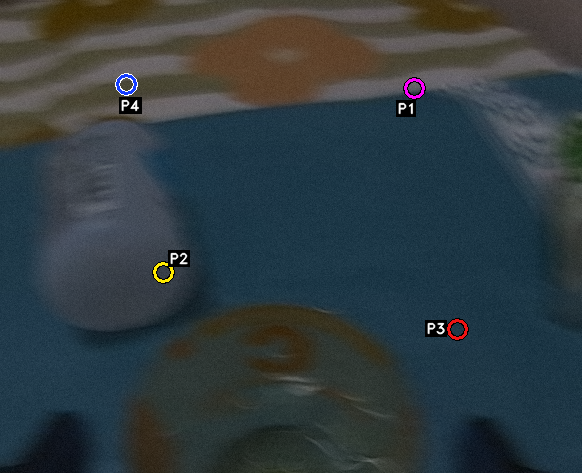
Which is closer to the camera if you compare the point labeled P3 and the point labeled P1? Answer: point labeled P3
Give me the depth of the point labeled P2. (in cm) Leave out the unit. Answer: 18.0
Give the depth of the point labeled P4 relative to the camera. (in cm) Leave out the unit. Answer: 68.6
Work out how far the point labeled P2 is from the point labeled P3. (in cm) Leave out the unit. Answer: 12.5
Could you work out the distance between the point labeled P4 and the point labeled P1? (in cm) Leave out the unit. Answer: 42.3
